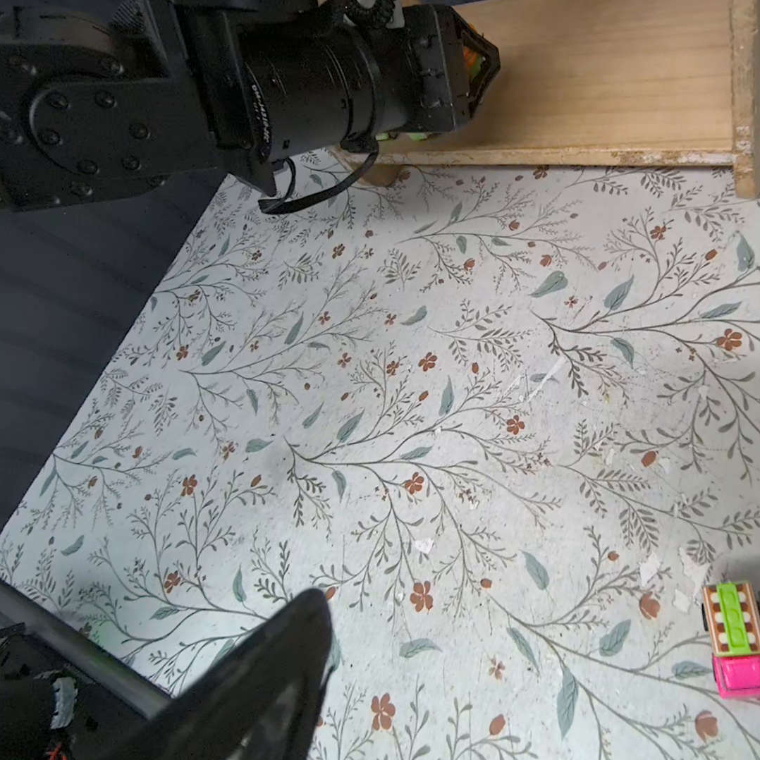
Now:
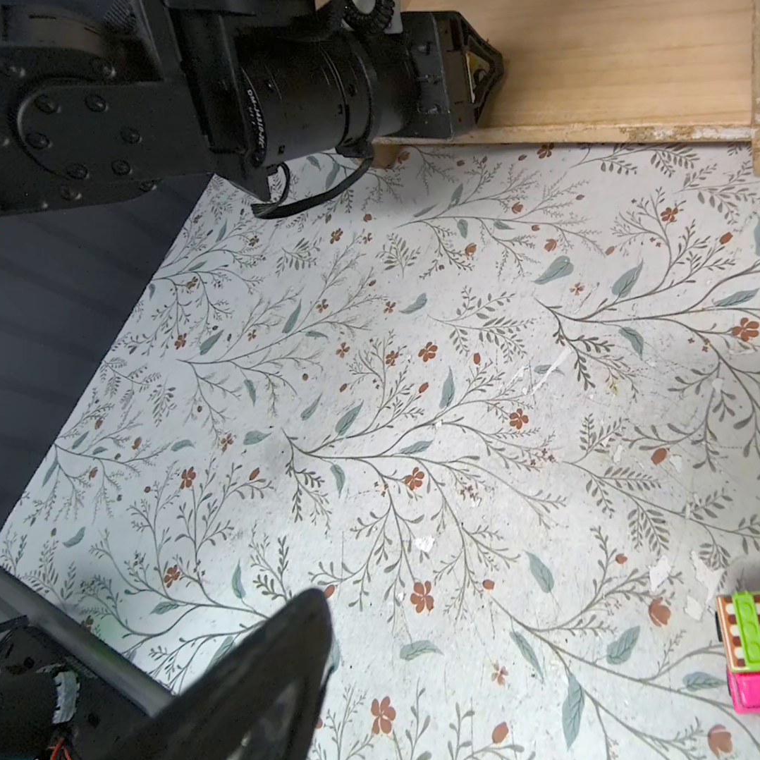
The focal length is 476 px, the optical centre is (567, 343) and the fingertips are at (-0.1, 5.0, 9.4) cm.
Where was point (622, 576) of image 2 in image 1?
[614, 573]
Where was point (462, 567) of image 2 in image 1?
[461, 567]
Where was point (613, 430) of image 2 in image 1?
[606, 434]
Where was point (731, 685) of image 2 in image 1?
[716, 670]
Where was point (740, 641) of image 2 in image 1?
[724, 628]
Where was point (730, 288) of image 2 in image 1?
[714, 301]
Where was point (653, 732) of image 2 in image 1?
[644, 719]
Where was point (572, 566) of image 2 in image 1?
[566, 564]
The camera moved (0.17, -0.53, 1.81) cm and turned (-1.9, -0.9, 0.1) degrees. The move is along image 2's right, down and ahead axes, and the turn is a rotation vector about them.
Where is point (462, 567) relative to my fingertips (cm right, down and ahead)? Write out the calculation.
Match in image 1: (461, 567)
Lens distortion: small
Corrected for the turn = (461, 567) rotated by (1.9, 0.9, -0.1) degrees = (471, 547)
Parallax in y = 547 - 567 = -20 px
Pixels from centre = 547 - 343 = 204 px
Depth = (focal length · move down - pixels from centre · move ahead) / parallax = (476 · (-0.53) - 204 · 1.81) / (-20) = (-252.28 - 369.24) / (-20) = -621.52 / (-20) = 31.1 cm
Right of the camera ≈ -6.8 cm
Down from the camera ≈ 13.8 cm
Offset = (right, down, depth) - fingertips = (-6.8, 13.8, 31.1) - (-0.1, 5.0, 9.4) = (-6.7, 8.8, 21.7) cm
Between the fingers? no
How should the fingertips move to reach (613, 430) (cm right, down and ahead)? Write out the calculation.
Match in image 1: (606, 434)
Lens distortion: small, but non-square pixels can throw off triangulation
Estimated depth ≈ 30.9 cm
Right of the camera ≈ 3.0 cm
Down from the camera ≈ 5.3 cm
Offset = (right, down, depth) - fingertips = (3.0, 5.3, 30.9) - (-0.1, 5.0, 9.4) = (3.1, 0.3, 21.5) cm
Between the fingers? no
